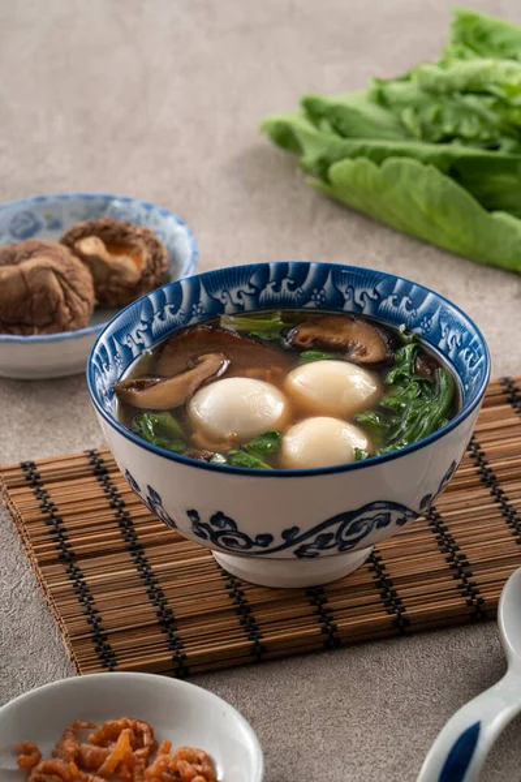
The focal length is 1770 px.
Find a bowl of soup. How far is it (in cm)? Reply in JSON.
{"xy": [287, 409], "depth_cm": 67.0}
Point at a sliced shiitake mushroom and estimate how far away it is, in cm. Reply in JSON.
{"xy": [216, 344], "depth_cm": 69.7}
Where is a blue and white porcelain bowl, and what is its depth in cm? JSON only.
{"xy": [291, 499], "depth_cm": 60.6}
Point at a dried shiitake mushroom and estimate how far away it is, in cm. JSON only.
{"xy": [119, 258], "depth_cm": 90.5}
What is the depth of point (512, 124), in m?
0.989
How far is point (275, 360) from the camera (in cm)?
69.9
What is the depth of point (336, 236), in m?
0.992
